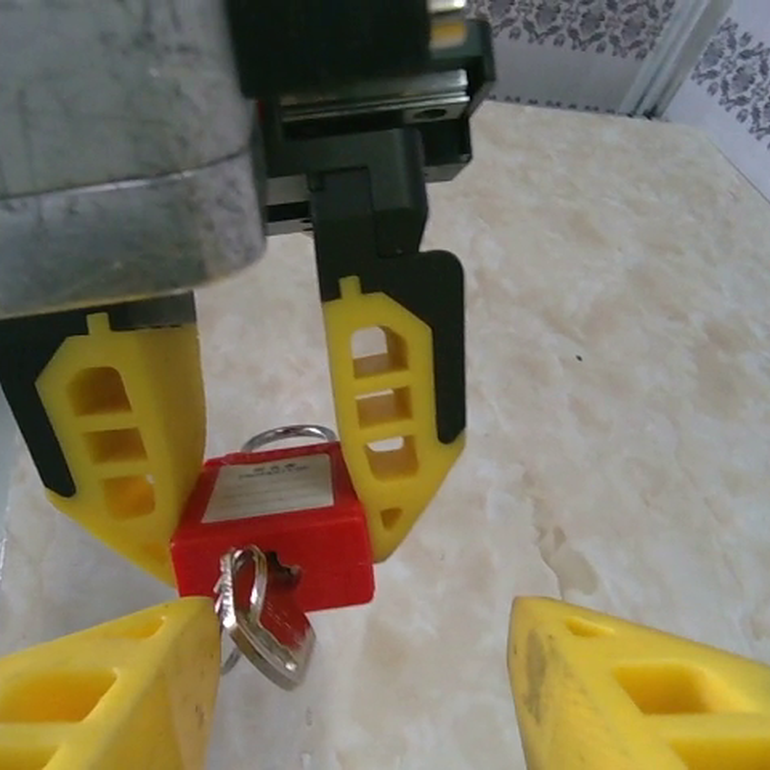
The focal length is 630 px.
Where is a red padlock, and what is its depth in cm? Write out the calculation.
Pixel: (315, 562)
Endpoints: (172, 545), (364, 521)
Size in pixels = sqrt((364 - 172)**2 + (545 - 521)**2) = 193 px
Actual size ~ 3.7 cm
Distance from the camera = focal length * actual size / size in pixels = 630 * 3.7 / 193 = 12.1 cm
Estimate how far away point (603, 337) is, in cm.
46.8
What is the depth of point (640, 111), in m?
0.81
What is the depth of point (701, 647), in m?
0.07
